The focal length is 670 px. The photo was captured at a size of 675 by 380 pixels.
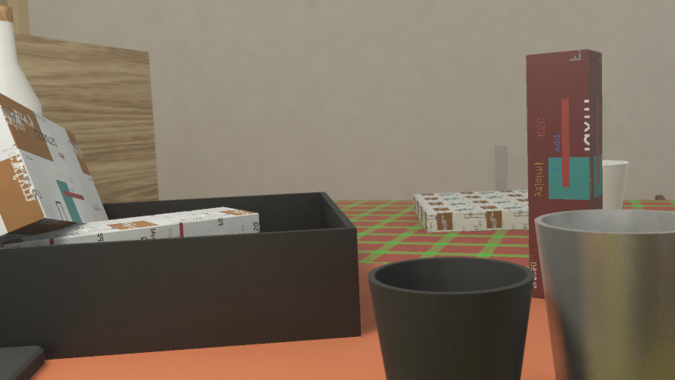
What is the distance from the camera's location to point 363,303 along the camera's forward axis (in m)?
0.55

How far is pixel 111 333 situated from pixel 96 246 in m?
0.06

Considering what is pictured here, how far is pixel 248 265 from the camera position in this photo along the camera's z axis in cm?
44.8

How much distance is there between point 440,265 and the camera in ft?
1.08

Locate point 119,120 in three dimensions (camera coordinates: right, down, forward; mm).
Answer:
(-436, -139, 1341)

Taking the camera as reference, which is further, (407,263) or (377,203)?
(377,203)

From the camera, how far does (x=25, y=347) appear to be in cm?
43.0

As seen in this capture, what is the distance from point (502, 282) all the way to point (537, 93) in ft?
0.82

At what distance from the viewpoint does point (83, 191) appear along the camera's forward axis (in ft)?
1.96

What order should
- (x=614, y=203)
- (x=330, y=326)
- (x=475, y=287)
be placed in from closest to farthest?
(x=475, y=287)
(x=330, y=326)
(x=614, y=203)

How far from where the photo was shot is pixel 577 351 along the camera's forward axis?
0.29 meters

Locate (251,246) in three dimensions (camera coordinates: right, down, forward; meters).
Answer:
(-0.057, 0.037, 0.447)

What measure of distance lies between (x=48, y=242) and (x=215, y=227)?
0.13 meters

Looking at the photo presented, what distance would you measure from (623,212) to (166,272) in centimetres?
28.1

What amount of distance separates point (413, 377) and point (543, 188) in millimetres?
290

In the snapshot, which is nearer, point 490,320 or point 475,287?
point 490,320

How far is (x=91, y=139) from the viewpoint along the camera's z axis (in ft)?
4.15

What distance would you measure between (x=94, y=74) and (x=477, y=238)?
2.708 feet

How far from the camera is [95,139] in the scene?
1.27 metres

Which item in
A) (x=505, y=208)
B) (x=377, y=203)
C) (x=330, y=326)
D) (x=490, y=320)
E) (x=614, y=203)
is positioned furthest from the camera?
(x=377, y=203)

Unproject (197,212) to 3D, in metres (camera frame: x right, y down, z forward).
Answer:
(-0.126, 0.021, 0.603)

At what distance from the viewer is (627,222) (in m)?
0.33

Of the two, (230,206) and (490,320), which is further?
(230,206)
